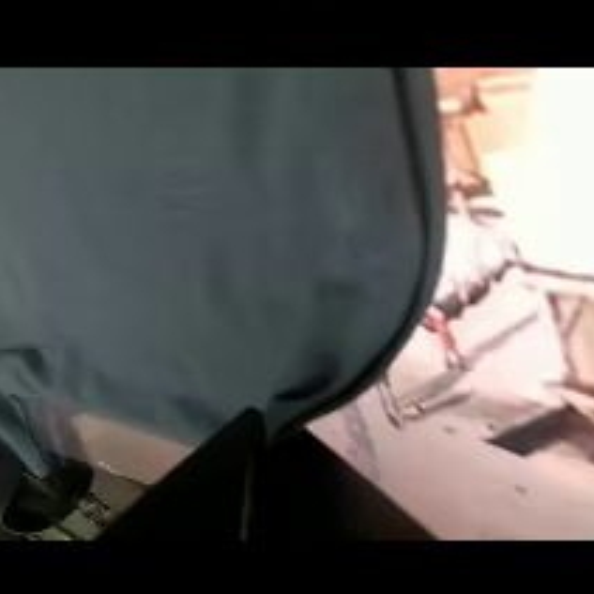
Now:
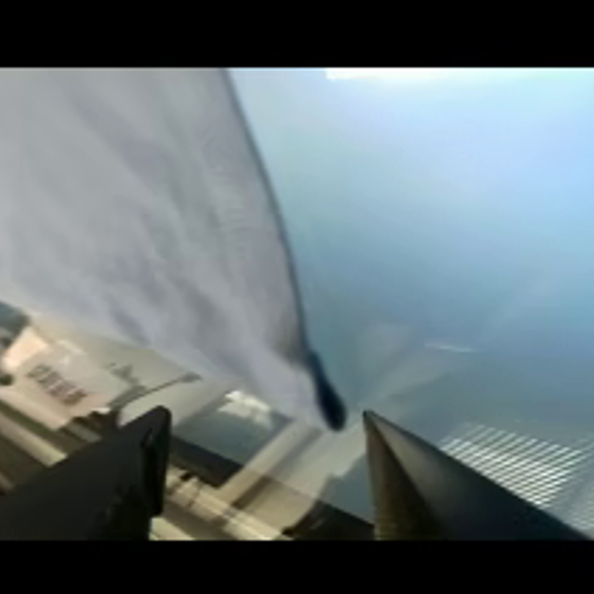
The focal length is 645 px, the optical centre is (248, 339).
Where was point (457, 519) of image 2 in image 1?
on the gripper
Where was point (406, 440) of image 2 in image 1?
on the gripper
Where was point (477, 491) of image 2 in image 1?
on the gripper
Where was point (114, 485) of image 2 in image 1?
on the gripper
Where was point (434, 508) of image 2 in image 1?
on the gripper
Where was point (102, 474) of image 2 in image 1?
on the gripper
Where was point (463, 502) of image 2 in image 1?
on the gripper
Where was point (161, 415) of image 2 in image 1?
on the gripper
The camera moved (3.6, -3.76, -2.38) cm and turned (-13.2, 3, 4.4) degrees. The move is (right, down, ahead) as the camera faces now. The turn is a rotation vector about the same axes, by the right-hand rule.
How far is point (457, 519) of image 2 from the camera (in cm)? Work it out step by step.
Match in image 1: it moves with the camera, so can't triangulate
Depth ≈ 12.9 cm
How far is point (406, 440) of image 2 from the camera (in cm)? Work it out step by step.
Match in image 1: it moves with the camera, so can't triangulate
Depth ≈ 17.0 cm
